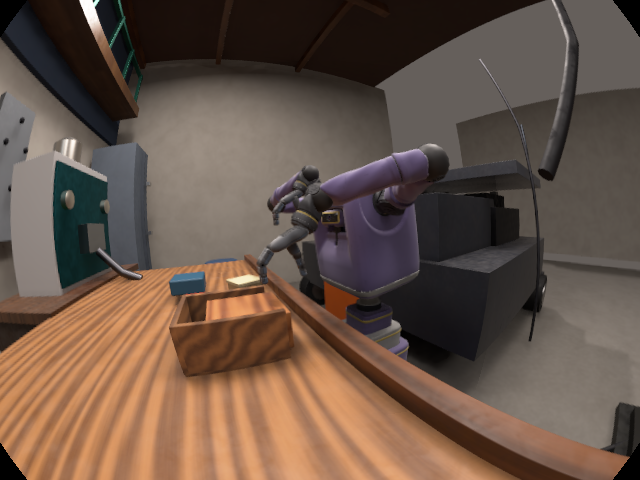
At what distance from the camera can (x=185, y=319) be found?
0.423 metres

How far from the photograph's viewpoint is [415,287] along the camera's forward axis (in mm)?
1306

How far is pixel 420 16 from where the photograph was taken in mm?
2088

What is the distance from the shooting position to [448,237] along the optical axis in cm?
122.6

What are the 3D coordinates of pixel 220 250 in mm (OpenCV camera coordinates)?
(-1660, 175, 3559)

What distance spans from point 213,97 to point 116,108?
180.2 centimetres

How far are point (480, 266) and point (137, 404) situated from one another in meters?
1.384

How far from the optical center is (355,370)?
36.8cm

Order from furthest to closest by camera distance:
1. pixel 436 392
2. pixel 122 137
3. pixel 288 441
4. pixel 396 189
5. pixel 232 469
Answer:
pixel 122 137 → pixel 396 189 → pixel 436 392 → pixel 288 441 → pixel 232 469

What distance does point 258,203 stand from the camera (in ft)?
12.474

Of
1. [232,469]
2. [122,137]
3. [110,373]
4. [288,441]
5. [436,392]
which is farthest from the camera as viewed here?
[122,137]

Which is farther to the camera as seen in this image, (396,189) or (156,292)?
(156,292)

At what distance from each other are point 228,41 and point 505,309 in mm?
4947

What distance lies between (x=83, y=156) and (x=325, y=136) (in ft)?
13.835

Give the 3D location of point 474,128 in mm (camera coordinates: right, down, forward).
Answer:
(5340, -3853, 5961)

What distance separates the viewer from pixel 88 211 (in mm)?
906

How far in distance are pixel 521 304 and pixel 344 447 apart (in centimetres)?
197.2

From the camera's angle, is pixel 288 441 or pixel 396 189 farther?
pixel 396 189

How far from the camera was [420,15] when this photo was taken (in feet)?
6.774

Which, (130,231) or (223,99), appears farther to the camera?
(223,99)

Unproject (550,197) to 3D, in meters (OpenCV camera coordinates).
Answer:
(6.544, -1.207, 4.020)

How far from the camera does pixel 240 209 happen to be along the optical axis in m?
3.671

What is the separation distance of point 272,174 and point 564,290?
17.218 feet
